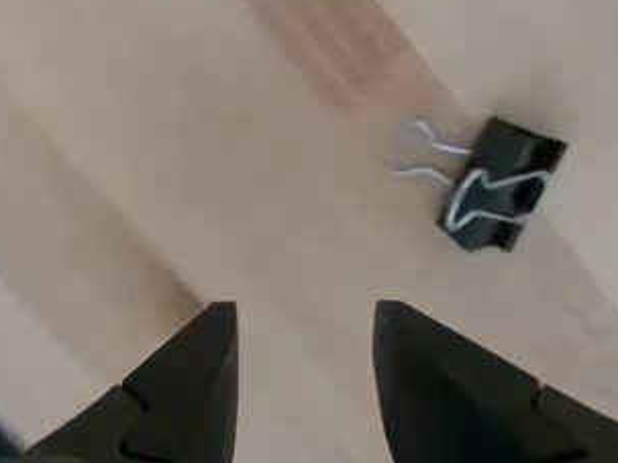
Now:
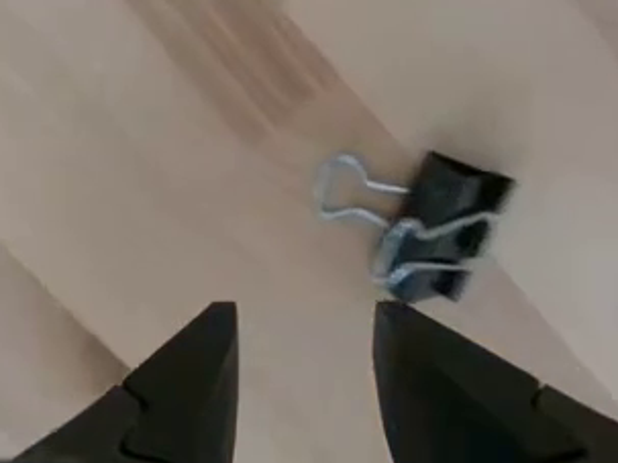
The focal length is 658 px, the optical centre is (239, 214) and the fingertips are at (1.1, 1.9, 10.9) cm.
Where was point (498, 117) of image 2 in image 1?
[554, 86]
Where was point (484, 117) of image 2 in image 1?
[541, 86]
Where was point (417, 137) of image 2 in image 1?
[480, 103]
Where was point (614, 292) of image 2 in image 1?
out of view
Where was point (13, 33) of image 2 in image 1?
[128, 8]
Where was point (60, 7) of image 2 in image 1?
out of view
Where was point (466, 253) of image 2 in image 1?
[520, 209]
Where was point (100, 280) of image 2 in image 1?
[189, 229]
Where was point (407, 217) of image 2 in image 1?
[474, 169]
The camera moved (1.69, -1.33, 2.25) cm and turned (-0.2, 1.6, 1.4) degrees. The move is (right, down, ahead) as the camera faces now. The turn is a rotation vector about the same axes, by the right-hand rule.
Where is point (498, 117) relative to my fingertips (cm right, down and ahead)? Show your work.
Same point in image 1: (554, 86)
Lens distortion: small
Without the rotation = (554, 86) rotated by (0.2, -1.6, -1.4) degrees = (529, 78)
Shift in y = 78 - 117 = -39 px
Pixels from centre = 78 - 214 = -136 px
Depth = (focal length * move down - pixels from centre * move ahead) / shift = (658 * (-1.33) - (-136) * 2.25) / (-39) = (-875.14 - (-306)) / (-39) = -569.14 / (-39) = 14.6 cm
Right of the camera = (x - centre x) * depth / focal length = (498 - 239) * 14.6 / 658 = 5.7 cm
Down from the camera = (y - centre y) * depth / focal length = (117 - 214) * 14.6 / 658 = -2.2 cm
Offset = (right, down, depth) - fingertips = (5.7, -2.2, 14.6) - (1.1, 1.9, 10.9) = (4.6, -4.1, 3.7) cm
If I closed now, would that point be between the fingertips? no
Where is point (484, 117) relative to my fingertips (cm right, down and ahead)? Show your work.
Same point in image 1: (541, 86)
Lens distortion: small
Without the rotation = (541, 86) rotated by (0.2, -1.6, -1.4) degrees = (516, 78)
Shift in y = 78 - 117 = -39 px
Pixels from centre = 78 - 214 = -136 px
Depth = (focal length * move down - pixels from centre * move ahead) / shift = (658 * (-1.33) - (-136) * 2.25) / (-39) = (-875.14 - (-306)) / (-39) = -569.14 / (-39) = 14.6 cm
Right of the camera = (x - centre x) * depth / focal length = (484 - 239) * 14.6 / 658 = 5.4 cm
Down from the camera = (y - centre y) * depth / focal length = (117 - 214) * 14.6 / 658 = -2.2 cm
Offset = (right, down, depth) - fingertips = (5.4, -2.2, 14.6) - (1.1, 1.9, 10.9) = (4.3, -4.1, 3.7) cm
If I closed now, would that point be between the fingertips? no
